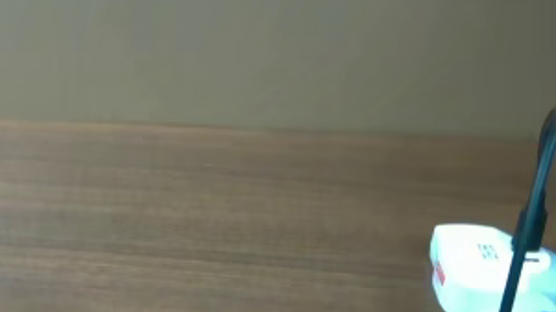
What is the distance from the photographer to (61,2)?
1.891 feet

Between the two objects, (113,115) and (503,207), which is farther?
(113,115)

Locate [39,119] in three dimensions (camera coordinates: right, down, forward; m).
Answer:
(-0.260, -0.040, 0.633)

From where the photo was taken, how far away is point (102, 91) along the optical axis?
0.619 metres

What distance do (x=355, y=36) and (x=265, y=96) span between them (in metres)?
0.110

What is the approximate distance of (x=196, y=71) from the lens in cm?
61.1

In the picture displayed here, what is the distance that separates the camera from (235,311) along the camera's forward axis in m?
0.381

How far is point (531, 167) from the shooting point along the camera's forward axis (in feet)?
1.918

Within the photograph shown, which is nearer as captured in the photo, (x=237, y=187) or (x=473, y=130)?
(x=237, y=187)

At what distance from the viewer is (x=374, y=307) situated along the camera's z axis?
39.2 cm

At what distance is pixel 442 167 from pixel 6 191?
395 mm

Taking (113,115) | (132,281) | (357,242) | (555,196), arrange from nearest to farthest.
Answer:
(132,281) < (357,242) < (555,196) < (113,115)

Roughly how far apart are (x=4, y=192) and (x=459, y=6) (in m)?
0.449

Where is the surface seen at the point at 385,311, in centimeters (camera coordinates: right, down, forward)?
(6.7, 9.8, 38.9)

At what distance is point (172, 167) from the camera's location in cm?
55.0

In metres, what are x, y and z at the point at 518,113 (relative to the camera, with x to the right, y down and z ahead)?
(0.243, -0.044, 0.633)

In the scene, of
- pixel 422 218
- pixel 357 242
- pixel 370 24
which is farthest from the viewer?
pixel 370 24

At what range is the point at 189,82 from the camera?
2.020ft

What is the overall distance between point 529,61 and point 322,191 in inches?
10.04

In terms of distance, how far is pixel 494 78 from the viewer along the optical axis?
24.25 inches

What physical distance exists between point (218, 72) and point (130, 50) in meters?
0.093

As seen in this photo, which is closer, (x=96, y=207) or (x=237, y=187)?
(x=96, y=207)

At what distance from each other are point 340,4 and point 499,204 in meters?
0.232
